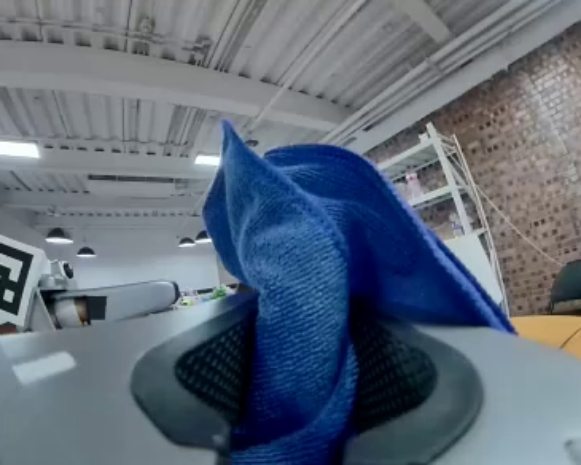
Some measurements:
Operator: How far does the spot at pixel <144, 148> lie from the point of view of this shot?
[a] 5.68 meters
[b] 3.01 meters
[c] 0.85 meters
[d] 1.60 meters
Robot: b
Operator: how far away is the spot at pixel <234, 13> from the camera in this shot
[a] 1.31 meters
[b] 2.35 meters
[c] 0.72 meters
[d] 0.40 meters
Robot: a
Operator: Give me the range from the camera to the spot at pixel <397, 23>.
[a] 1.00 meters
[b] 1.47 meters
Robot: b
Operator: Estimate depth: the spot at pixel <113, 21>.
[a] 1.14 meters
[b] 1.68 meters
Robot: a
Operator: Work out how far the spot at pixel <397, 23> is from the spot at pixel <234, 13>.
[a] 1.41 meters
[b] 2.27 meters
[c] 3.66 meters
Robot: a
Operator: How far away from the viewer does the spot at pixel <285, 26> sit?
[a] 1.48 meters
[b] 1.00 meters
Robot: a
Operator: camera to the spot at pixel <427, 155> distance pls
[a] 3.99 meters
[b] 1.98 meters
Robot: b
